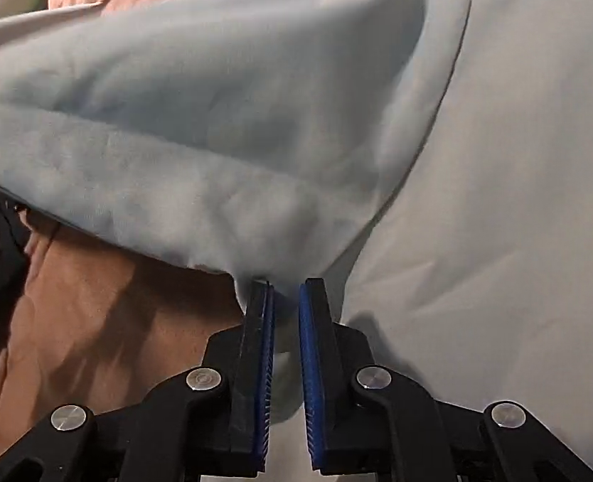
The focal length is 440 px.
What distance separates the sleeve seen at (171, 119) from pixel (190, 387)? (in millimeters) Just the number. 93
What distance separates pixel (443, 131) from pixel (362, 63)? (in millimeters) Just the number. 39
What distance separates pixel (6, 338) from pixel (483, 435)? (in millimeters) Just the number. 321
